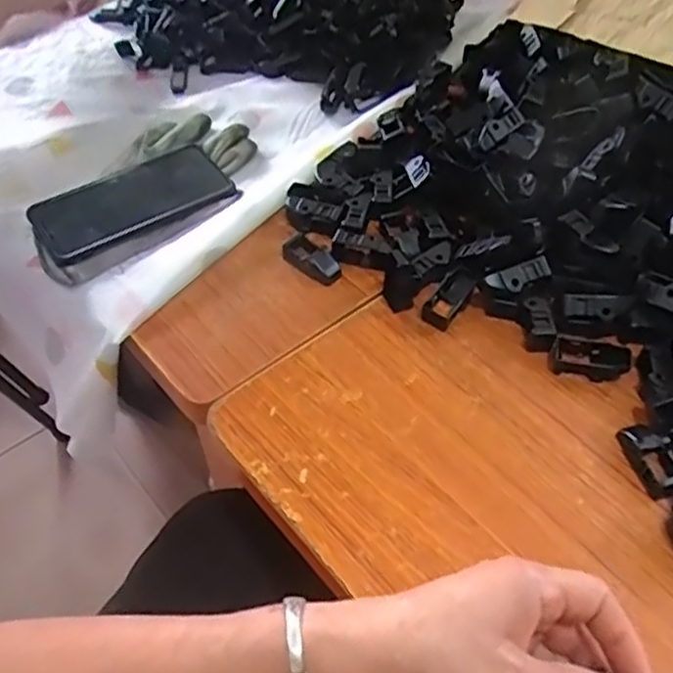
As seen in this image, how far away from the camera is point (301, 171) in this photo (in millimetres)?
596

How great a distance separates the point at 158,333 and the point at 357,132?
0.876ft

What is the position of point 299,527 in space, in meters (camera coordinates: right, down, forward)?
(-0.022, 0.116, 0.415)

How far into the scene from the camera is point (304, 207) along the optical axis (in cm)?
56.5

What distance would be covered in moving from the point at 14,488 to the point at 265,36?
2.585 feet

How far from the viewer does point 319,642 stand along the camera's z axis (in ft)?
0.953

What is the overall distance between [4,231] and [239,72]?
290mm

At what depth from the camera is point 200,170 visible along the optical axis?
23.50 inches

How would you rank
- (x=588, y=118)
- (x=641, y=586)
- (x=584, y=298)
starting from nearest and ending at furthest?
(x=641, y=586), (x=584, y=298), (x=588, y=118)

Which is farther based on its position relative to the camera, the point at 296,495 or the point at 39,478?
the point at 39,478

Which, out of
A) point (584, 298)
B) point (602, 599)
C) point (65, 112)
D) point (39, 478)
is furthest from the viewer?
point (39, 478)

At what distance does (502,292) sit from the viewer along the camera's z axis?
50.3cm

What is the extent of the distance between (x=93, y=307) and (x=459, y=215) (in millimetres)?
305

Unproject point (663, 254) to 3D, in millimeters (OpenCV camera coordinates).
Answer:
(231, -58, 483)

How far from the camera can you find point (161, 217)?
570 mm

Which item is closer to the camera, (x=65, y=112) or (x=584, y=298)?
(x=584, y=298)

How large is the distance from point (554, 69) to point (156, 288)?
38.5cm

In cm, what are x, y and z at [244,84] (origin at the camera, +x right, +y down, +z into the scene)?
(-9.6, -26.1, 70.8)

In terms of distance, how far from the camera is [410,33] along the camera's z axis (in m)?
0.695

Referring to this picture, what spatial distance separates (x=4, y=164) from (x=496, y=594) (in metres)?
0.551

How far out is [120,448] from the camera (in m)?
1.102

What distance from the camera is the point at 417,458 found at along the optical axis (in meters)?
0.444

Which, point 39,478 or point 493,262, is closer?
point 493,262
